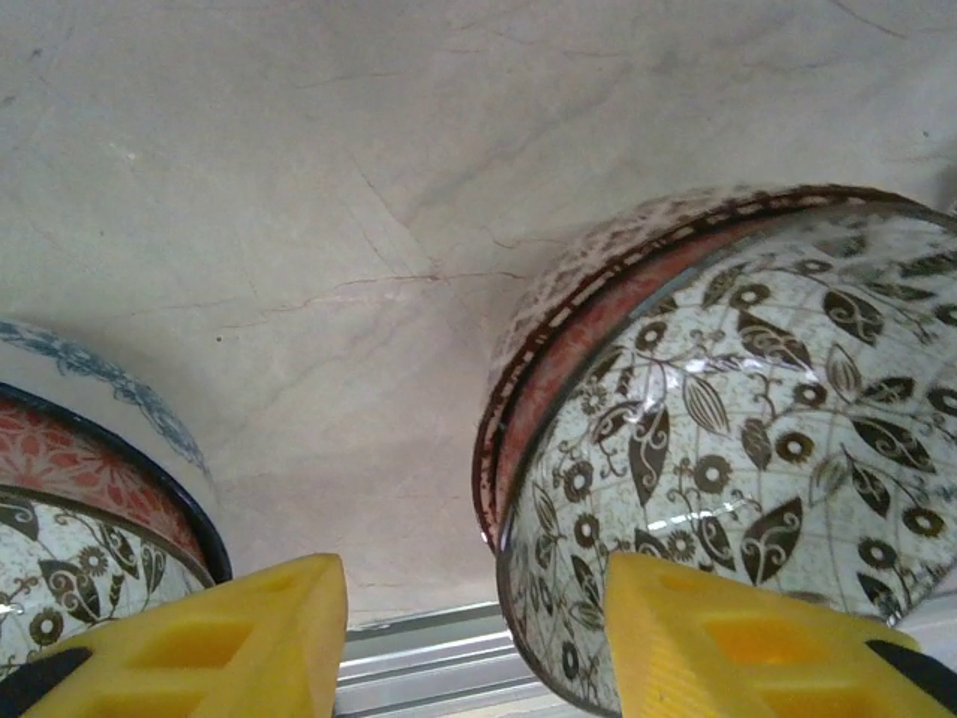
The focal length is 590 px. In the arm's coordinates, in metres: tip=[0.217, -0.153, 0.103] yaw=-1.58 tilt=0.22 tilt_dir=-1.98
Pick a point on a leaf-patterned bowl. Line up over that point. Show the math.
Leaf-patterned bowl: at (748, 434)
Going straight down, the gripper lands at: (408, 330)
Offset right in the picture ~ 0.078 m
Offset up in the picture ~ -0.013 m
Picture right, in the arm's axes = (cos(yaw), sin(yaw)) = (cos(-1.58), sin(-1.58)) = (-0.009, -1.000)
Picture up, in the arm's axes = (-sin(yaw), cos(yaw)) = (1.000, -0.009)
Move = offset right * picture right + offset up * picture up = 0.078 * (-0.009, -1.000) + (-0.013) * (1.000, -0.009) = (-0.014, -0.078) m
Target = tip + move = (0.217, -0.153) + (-0.014, -0.078) = (0.203, -0.231) m
Distance to move = sqrt((-0.014)**2 + (-0.078)**2) = 0.079 m
Lined up to begin with (within 0.02 m)? 0.079 >= 0.02, so no
